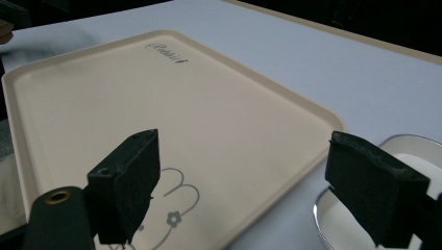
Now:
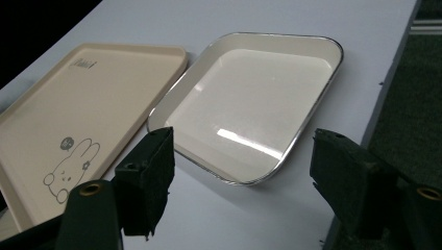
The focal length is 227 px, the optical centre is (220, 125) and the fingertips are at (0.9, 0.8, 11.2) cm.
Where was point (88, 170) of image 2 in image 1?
[178, 230]
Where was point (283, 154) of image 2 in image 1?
out of view
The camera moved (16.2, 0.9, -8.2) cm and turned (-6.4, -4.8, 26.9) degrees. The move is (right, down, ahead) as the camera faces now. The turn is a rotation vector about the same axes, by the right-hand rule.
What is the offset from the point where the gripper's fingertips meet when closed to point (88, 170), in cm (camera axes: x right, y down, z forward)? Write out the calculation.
Same point in image 1: (178, 230)
Lens distortion: small
Corrected for the turn = (178, 230) rotated by (6.4, 4.8, -26.9) degrees = (242, 204)
Shift in x = 242 - 88 = 154 px
Pixels from centre = 242 - 220 = 22 px
Depth = (focal length * move right - pixels from centre * move ahead) / shift = (227 * 16.2 - 22 * (-8.2)) / 154 = (3677.4 - (-180.4)) / 154 = 3857.8 / 154 = 25.1 cm
Right of the camera = (x - centre x) * depth / focal length = (88 - 220) * 25.1 / 227 = -14.6 cm
Down from the camera = (y - centre y) * depth / focal length = (170 - 125) * 25.1 / 227 = 5.0 cm
From the fingertips = (right, down, depth) - fingertips = (-14.6, 5.0, 25.1) - (0.9, 0.8, 11.2) = (-15.5, 4.2, 13.9) cm
Between the fingers? no
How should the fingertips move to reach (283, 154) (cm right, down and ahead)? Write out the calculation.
Same point in image 1: out of view, so can't triangulate
Depth by eye: about 15.2 cm
Right of the camera = (x - centre x) * depth / focal length = (283 - 220) * 15.2 / 227 = 4.2 cm
Down from the camera = (y - centre y) * depth / focal length = (154 - 125) * 15.2 / 227 = 1.9 cm
From the fingertips = (right, down, depth) - fingertips = (4.2, 1.9, 15.2) - (0.9, 0.8, 11.2) = (3.3, 1.1, 4.0) cm
Between the fingers? no
